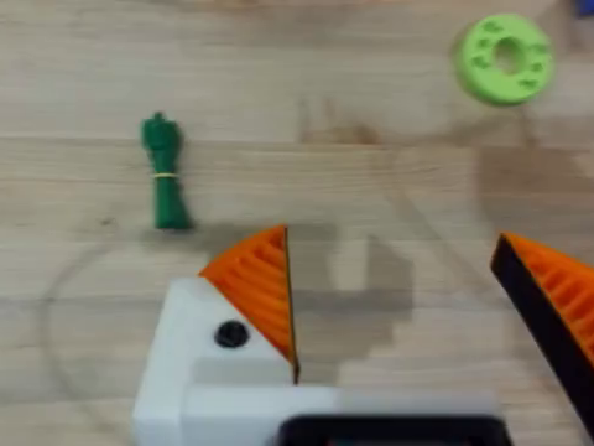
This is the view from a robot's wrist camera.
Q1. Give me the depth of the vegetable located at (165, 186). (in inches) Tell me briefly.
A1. It's about 15.0 inches away.

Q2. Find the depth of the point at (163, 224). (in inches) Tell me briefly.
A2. 15.0 inches, roughly.

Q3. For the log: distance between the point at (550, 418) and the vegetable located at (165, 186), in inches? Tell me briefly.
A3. They're about 16.6 inches apart.

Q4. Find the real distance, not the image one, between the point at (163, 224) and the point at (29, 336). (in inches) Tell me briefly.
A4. roughly 5.9 inches

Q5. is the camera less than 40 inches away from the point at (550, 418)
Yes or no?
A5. Yes

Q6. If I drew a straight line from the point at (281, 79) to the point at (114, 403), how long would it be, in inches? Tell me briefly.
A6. Straight line: 12.9 inches.

